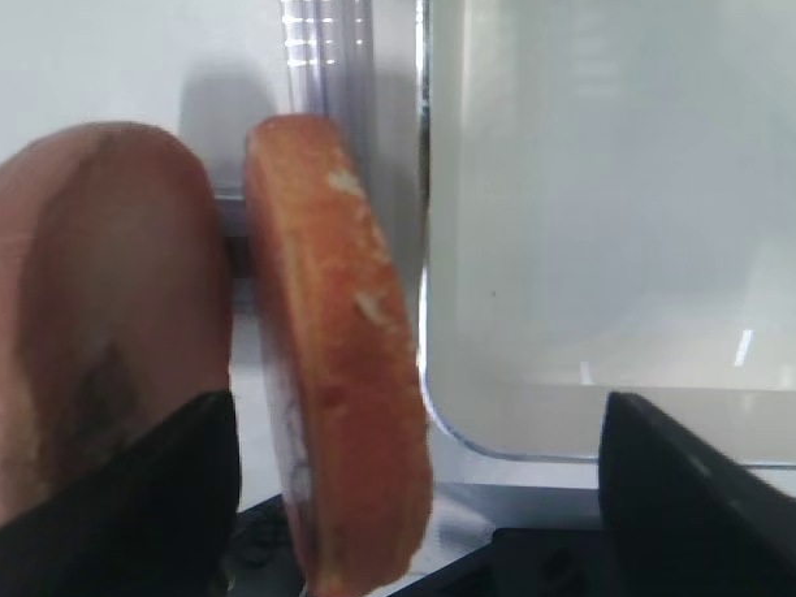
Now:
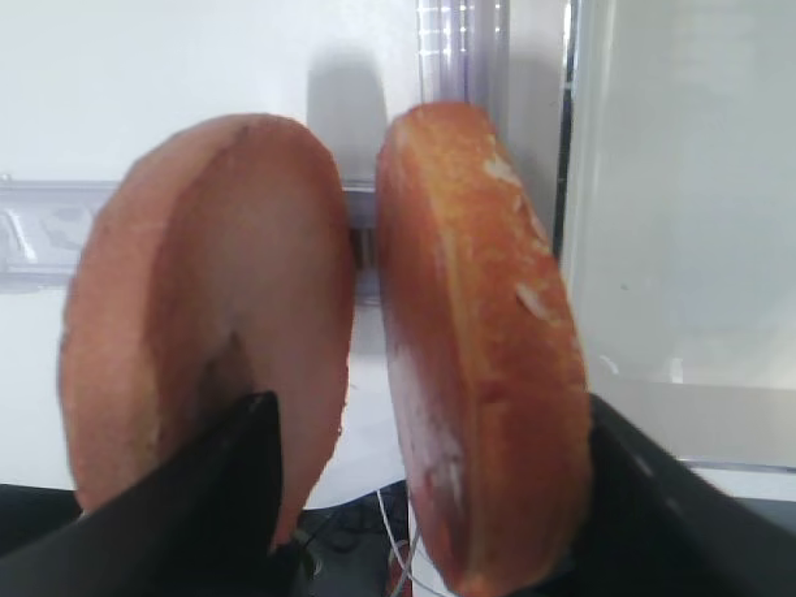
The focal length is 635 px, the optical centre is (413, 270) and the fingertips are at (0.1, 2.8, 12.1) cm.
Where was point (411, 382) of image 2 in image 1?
[277, 390]
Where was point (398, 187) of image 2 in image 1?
[253, 197]
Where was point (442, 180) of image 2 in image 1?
[286, 191]
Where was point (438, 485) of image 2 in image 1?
[297, 491]
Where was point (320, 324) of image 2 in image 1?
[198, 334]
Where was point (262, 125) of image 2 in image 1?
[126, 134]
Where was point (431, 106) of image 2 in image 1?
[283, 117]
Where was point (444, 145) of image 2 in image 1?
[290, 156]
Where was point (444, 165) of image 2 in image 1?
[288, 177]
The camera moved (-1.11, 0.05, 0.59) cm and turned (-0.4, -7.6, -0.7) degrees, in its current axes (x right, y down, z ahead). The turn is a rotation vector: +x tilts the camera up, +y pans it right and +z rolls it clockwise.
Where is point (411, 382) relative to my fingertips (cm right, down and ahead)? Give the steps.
Same point in image 1: (277, 390)
Lens distortion: small
With the camera's turn undone = (277, 390) rotated by (0.4, 7.6, 0.7) degrees = (362, 382)
Disparity in x = 362 - 411 = -49 px
Pixels from centre = 362 - 413 = -51 px
Depth = (focal length * move right - pixels from centre * move ahead) / disparity = (635 * (-1.11) - (-51) * 0.59) / (-49) = (-704.85 - (-30.09)) / (-49) = -674.76 / (-49) = 13.8 cm
Right of the camera = (x - centre x) * depth / focal length = (411 - 413) * 13.8 / 635 = 0.0 cm
Down from the camera = (y - centre y) * depth / focal length = (382 - 270) * 13.8 / 635 = 2.4 cm
Offset = (right, down, depth) - fingertips = (0.0, 2.4, 13.8) - (0.1, 2.8, 12.1) = (-0.1, -0.4, 1.7) cm
Between the fingers? no
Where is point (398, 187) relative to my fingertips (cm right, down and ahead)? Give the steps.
Same point in image 1: (253, 197)
Lens distortion: small
With the camera's turn undone = (253, 197) rotated by (0.4, 7.6, 0.7) degrees = (341, 193)
Disparity in x = 341 - 398 = -57 px
Pixels from centre = 341 - 413 = -72 px
Depth = (focal length * move right - pixels from centre * move ahead) / disparity = (635 * (-1.11) - (-72) * 0.59) / (-57) = (-704.85 - (-42.48)) / (-57) = -662.37 / (-57) = 11.6 cm
Right of the camera = (x - centre x) * depth / focal length = (398 - 413) * 11.6 / 635 = -0.3 cm
Down from the camera = (y - centre y) * depth / focal length = (187 - 270) * 11.6 / 635 = -1.5 cm
Offset = (right, down, depth) - fingertips = (-0.3, -1.5, 11.6) - (0.1, 2.8, 12.1) = (-0.4, -4.3, -0.5) cm
Between the fingers? no
